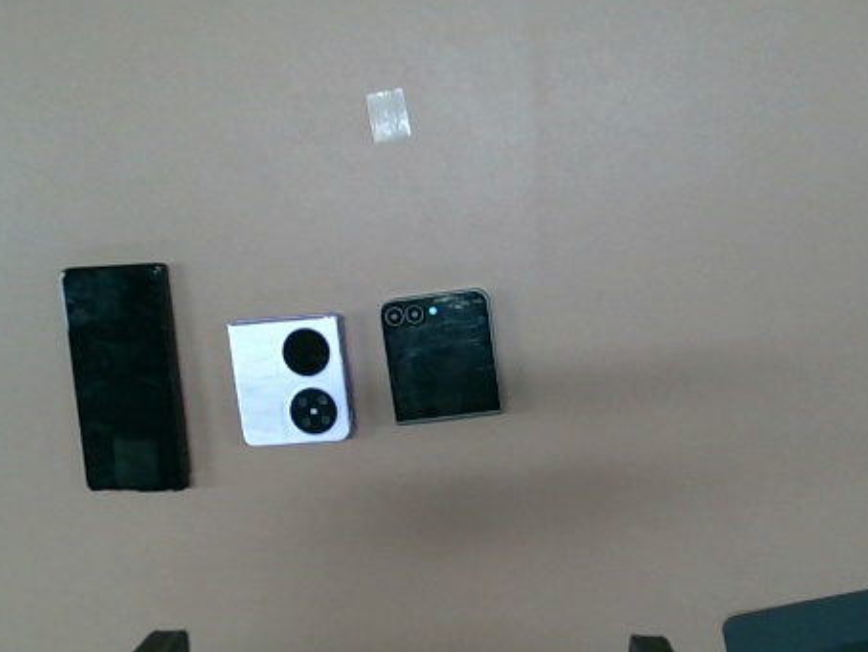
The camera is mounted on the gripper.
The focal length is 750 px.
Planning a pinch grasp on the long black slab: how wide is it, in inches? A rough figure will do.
approx. 3 inches
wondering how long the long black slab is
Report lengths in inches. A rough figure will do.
approx. 6 inches
